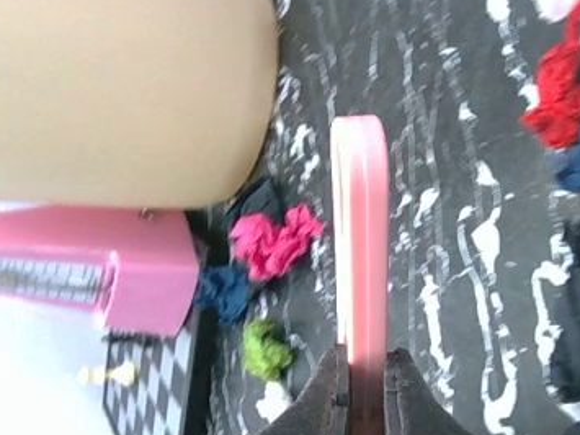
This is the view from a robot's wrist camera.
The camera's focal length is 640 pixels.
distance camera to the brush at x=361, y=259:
4.6 in.
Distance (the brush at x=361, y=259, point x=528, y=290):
6.4 in.
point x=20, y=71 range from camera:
15.8 in.
